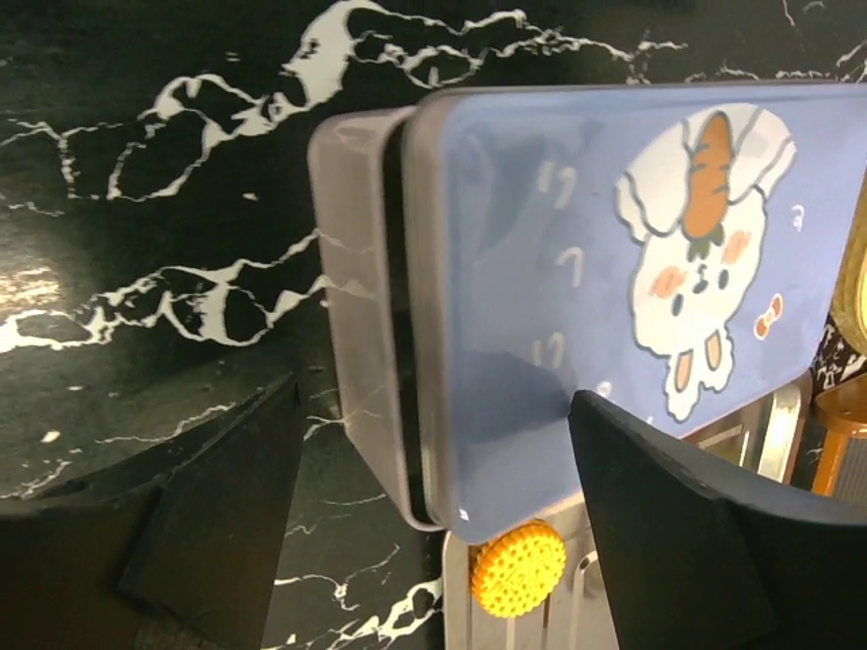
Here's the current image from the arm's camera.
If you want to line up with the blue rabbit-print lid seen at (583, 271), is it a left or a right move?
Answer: right
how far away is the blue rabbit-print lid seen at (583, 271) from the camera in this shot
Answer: 13.7 centimeters
